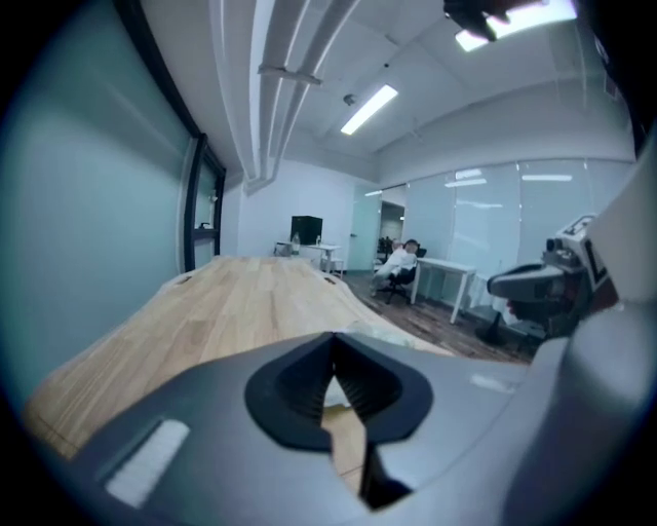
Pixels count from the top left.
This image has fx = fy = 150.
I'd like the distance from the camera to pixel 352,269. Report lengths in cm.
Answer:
413 cm
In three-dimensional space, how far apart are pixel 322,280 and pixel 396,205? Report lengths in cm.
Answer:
395 cm
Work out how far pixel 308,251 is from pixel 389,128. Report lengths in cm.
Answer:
343 cm
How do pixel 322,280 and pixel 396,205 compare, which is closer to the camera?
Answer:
pixel 322,280
